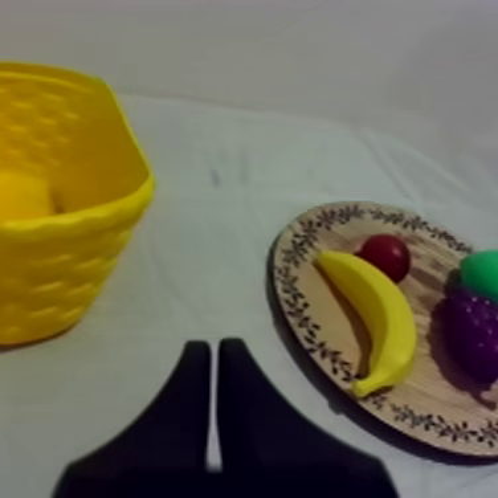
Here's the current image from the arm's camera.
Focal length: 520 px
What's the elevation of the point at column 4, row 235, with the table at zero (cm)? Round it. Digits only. 11
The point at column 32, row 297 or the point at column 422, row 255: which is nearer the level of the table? point at column 422, row 255
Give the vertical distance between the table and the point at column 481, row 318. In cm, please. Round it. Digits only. 5
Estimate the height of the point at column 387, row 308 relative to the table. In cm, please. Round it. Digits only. 4
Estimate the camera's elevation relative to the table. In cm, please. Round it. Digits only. 28
